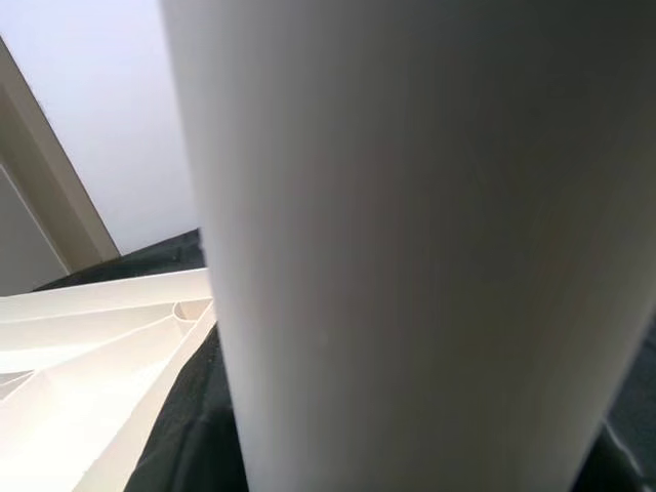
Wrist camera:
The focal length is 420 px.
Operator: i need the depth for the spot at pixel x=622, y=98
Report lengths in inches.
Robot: 1.8
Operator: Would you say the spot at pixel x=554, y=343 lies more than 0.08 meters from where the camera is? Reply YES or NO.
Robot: NO
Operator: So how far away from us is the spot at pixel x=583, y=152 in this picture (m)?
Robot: 0.046
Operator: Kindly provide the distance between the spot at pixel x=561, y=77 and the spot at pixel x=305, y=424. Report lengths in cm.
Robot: 5.7
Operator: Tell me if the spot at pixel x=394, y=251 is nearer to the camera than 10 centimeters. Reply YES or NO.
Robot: YES
